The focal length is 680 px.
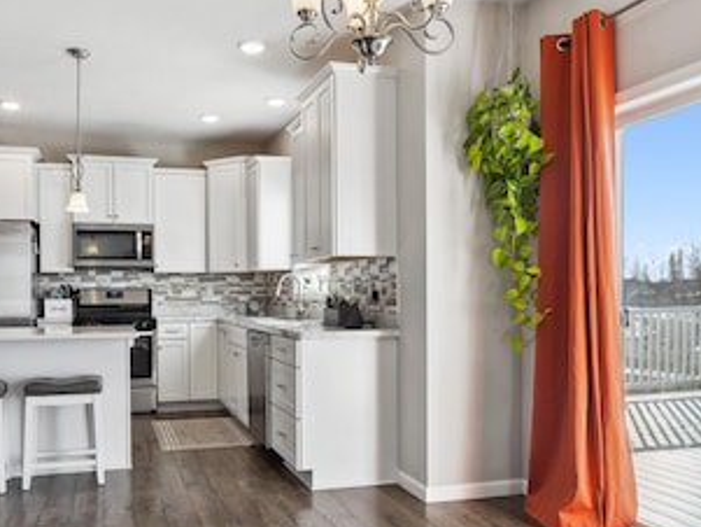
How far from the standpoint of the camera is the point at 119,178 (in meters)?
6.26

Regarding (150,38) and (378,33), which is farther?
(150,38)

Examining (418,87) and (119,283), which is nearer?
(418,87)

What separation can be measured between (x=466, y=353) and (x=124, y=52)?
281 centimetres

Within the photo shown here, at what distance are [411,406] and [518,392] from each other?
58 centimetres

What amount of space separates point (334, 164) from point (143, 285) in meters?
3.37

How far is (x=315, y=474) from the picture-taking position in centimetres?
381

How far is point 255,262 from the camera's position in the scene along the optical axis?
6445 mm

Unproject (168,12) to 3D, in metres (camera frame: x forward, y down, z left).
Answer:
(3.74, -1.36, 1.01)

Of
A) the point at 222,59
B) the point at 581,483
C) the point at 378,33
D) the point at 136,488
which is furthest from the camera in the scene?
the point at 222,59

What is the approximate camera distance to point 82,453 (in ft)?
13.2

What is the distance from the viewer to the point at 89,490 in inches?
144

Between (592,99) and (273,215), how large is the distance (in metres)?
3.53

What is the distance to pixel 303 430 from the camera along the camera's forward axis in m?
3.81

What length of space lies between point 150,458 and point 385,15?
3.33 metres

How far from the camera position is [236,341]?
5.77m

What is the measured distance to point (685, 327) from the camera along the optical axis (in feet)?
10.1

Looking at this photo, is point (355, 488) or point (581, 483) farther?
point (355, 488)

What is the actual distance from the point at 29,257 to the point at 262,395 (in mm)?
2503

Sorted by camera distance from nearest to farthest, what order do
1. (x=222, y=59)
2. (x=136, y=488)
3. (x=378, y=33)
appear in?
(x=378, y=33) < (x=136, y=488) < (x=222, y=59)

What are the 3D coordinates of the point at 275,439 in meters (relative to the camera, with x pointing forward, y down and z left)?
(4.31, 1.14, 0.50)

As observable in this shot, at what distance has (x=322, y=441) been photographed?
3843mm

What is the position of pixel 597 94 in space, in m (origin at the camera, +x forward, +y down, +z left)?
(3.17, -0.73, -1.06)
